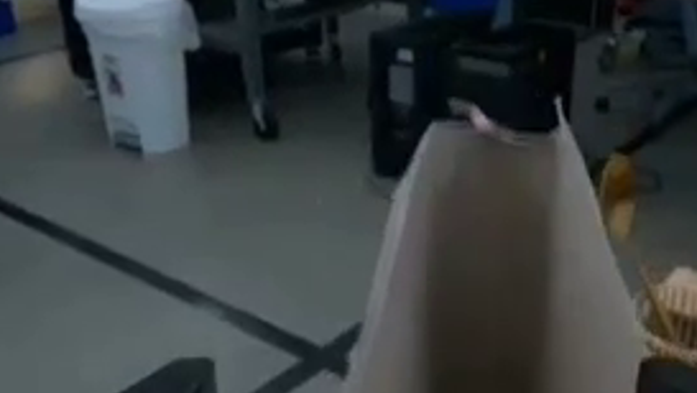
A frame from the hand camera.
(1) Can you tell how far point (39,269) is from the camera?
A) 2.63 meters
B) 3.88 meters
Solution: A) 2.63 meters
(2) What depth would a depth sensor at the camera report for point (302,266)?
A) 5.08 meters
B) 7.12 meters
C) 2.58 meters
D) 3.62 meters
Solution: C) 2.58 meters
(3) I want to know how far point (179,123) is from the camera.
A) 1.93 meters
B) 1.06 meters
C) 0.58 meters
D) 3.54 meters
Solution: D) 3.54 meters
